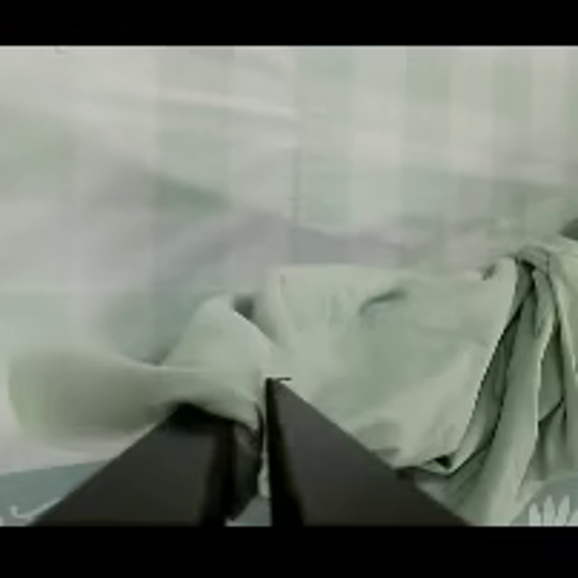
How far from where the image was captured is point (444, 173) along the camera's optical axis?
16.69 inches

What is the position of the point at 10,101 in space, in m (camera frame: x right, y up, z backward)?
(-0.115, 0.077, -0.279)

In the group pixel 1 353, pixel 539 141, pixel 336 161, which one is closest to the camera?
pixel 1 353

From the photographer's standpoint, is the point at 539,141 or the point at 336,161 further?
the point at 539,141

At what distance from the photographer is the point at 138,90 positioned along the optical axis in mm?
311

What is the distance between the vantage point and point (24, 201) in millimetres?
282

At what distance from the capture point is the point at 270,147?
352 mm

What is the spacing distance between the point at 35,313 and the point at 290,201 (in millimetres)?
142

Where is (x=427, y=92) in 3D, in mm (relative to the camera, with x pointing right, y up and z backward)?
(83, 117, -415)

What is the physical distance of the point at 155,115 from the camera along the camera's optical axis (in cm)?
31.6

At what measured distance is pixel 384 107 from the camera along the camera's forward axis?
0.396m

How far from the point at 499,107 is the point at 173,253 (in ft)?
0.827

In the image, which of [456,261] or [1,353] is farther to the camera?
[456,261]

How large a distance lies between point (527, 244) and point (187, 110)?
25.8cm

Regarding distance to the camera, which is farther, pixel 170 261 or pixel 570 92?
pixel 570 92

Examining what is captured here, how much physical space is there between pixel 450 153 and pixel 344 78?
3.50 inches

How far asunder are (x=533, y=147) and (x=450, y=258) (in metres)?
0.111

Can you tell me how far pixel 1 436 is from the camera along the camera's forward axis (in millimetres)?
276

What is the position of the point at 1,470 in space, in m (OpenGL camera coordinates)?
(-0.118, -0.075, -0.276)

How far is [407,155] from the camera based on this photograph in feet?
1.332

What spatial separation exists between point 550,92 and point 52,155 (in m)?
0.349

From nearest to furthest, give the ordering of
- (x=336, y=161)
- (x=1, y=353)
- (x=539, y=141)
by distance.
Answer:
1. (x=1, y=353)
2. (x=336, y=161)
3. (x=539, y=141)

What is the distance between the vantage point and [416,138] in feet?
1.344
